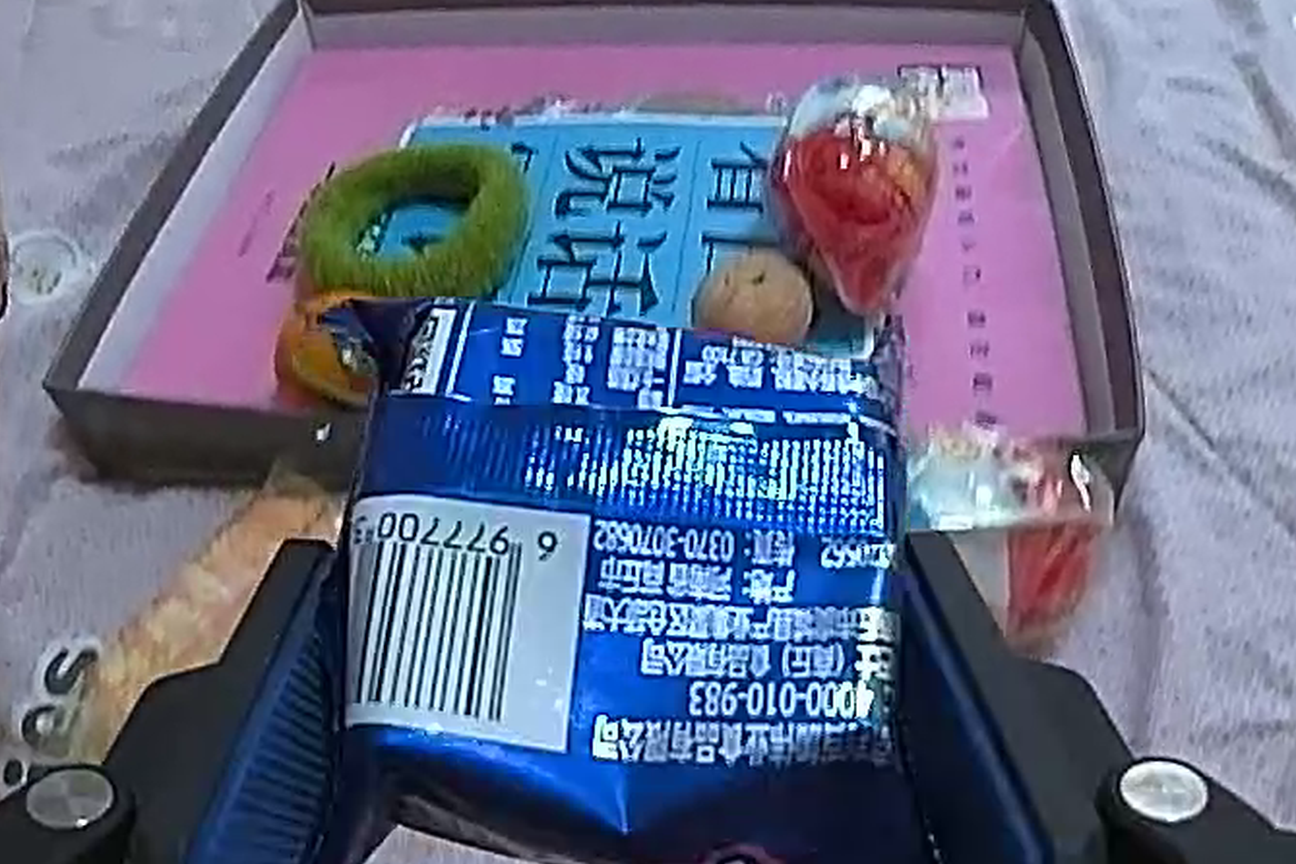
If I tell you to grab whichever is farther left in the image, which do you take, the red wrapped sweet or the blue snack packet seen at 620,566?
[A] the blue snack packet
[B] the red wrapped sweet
A
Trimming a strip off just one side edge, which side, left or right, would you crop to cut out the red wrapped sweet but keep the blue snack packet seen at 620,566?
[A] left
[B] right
B
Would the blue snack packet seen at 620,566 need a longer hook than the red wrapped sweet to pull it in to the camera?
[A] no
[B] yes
A
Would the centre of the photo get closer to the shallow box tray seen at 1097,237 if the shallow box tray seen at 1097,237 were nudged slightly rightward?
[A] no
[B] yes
A
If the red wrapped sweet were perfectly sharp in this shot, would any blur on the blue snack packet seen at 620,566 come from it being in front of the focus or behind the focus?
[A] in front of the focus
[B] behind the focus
A
